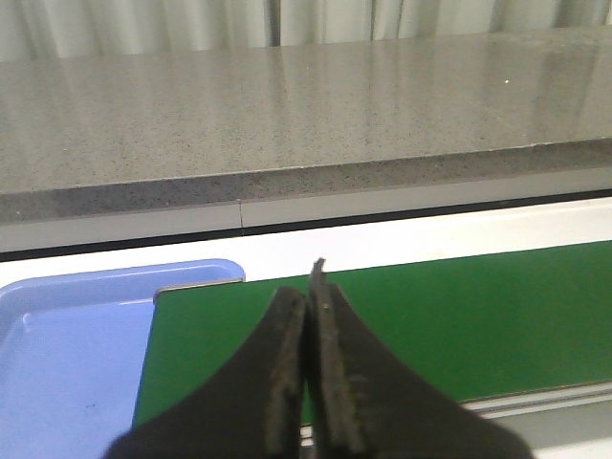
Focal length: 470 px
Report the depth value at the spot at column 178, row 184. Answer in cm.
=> That's 55.6 centimeters.
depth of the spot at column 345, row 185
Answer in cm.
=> Looks like 58.7 centimeters.
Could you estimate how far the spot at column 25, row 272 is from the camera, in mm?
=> Somewhere near 562 millimeters.
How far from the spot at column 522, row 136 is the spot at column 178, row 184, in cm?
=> Roughly 43.7 centimeters in a straight line.
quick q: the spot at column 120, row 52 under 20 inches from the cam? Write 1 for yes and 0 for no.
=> 0
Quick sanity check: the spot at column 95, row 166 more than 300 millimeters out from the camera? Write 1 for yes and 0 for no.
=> 1
